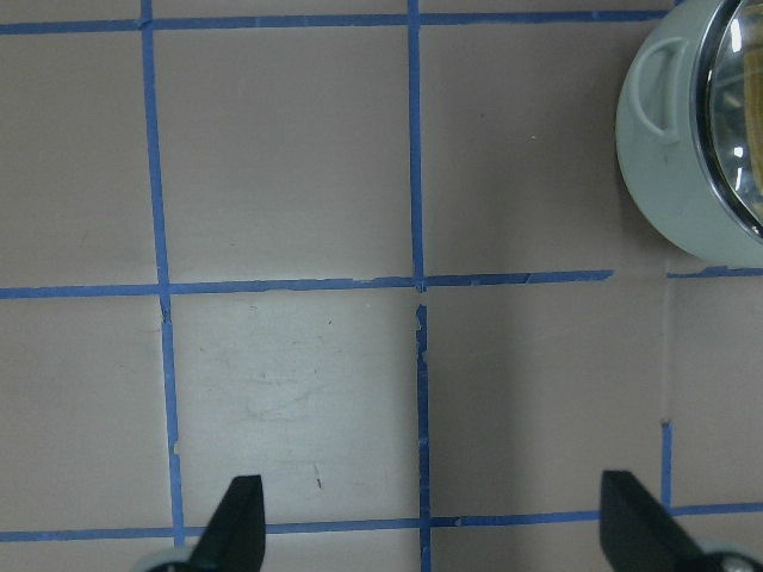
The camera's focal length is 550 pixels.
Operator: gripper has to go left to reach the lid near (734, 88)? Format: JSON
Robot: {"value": false}
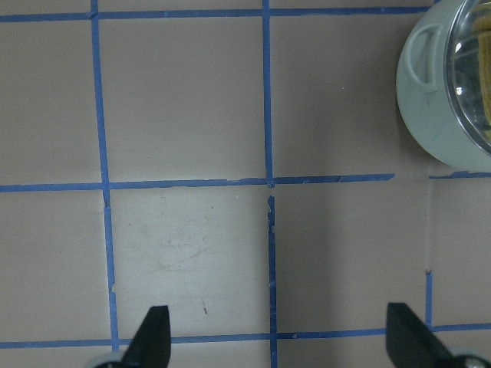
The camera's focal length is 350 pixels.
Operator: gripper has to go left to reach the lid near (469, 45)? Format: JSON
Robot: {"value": false}
